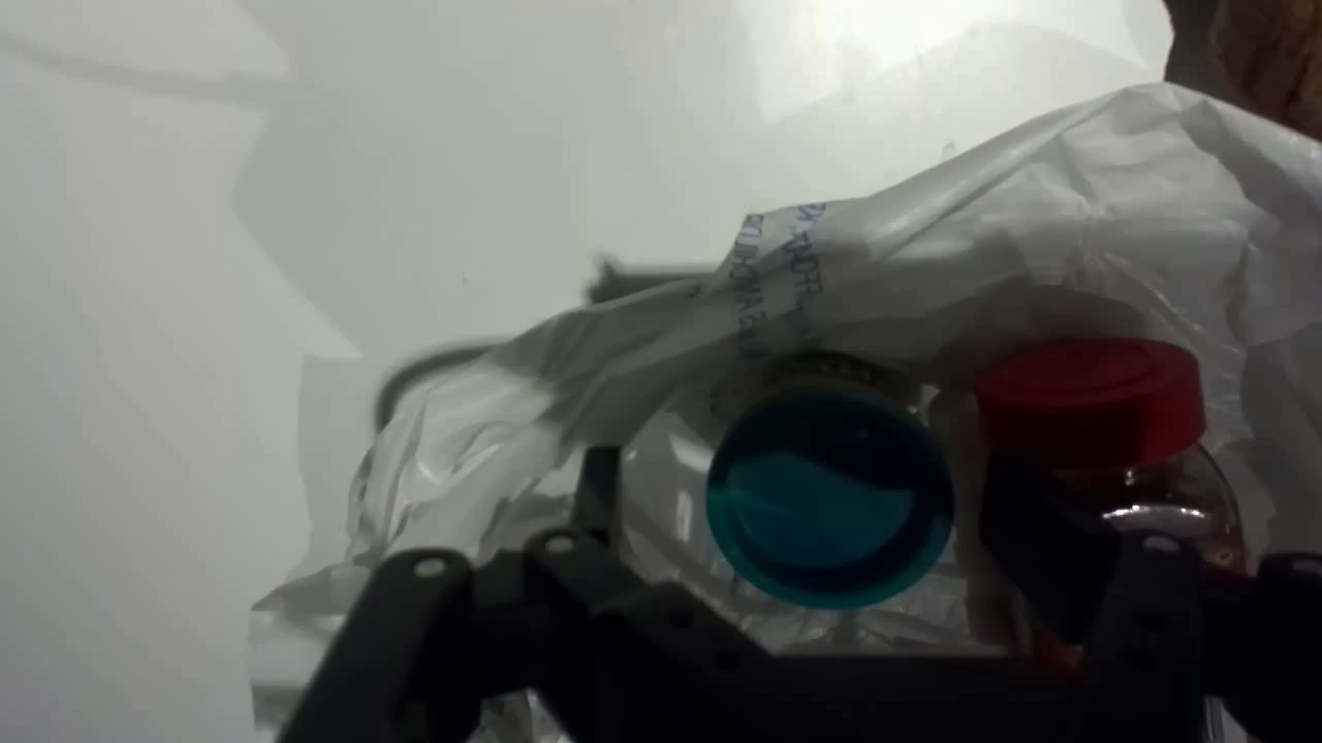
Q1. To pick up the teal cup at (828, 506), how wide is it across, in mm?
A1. ~51 millimeters

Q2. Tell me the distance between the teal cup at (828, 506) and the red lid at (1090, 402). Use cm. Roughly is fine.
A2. ~6 centimeters

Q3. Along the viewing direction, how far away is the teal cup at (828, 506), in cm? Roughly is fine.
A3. ~16 centimeters

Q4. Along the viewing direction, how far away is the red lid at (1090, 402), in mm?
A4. ~152 millimeters

